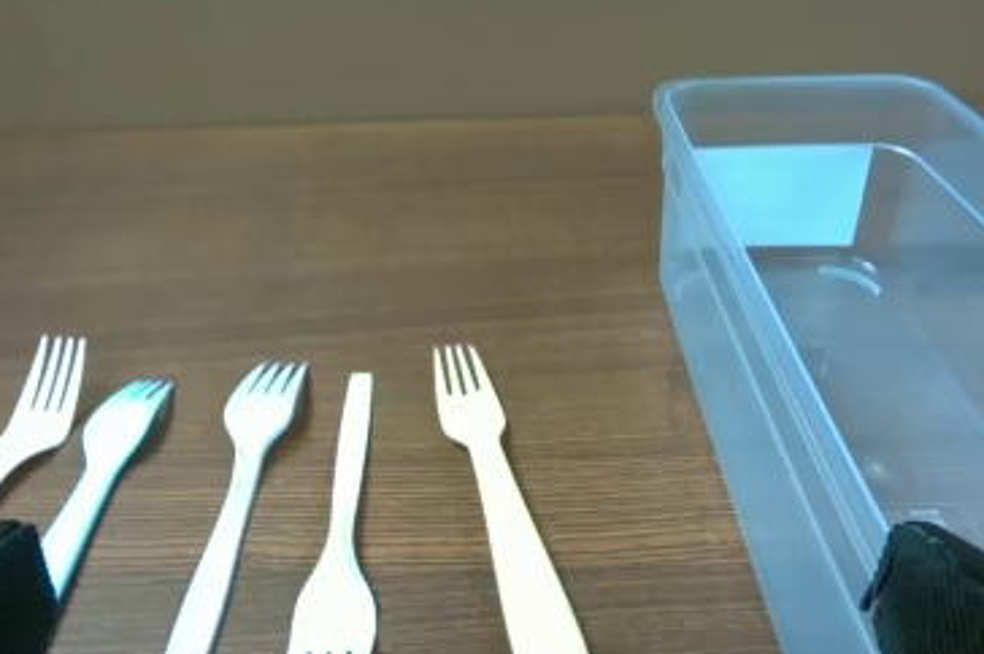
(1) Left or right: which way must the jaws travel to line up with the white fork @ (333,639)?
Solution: left
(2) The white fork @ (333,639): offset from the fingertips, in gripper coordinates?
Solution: left 0.042 meters / down 0.157 meters / forward 0.123 meters
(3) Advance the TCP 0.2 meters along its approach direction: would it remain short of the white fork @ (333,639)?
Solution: no
